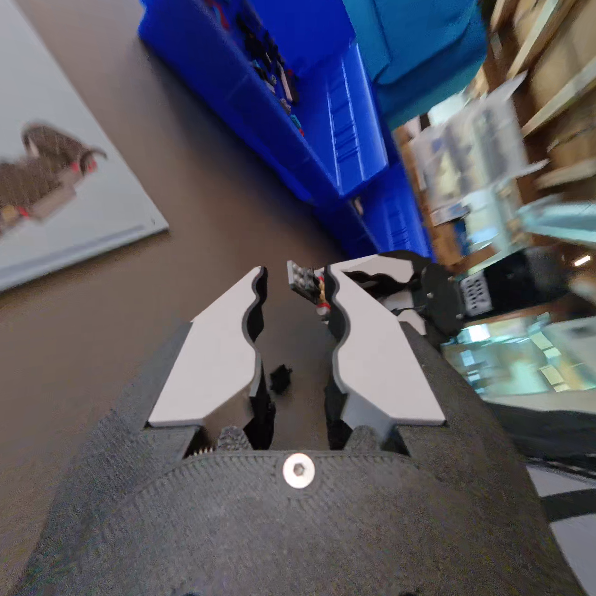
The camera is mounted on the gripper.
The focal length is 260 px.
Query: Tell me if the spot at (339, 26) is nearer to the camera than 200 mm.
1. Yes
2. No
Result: 2. No
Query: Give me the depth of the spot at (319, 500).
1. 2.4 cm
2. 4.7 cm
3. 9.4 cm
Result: 2. 4.7 cm
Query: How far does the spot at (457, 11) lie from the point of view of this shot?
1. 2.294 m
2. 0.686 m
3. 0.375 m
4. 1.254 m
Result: 3. 0.375 m
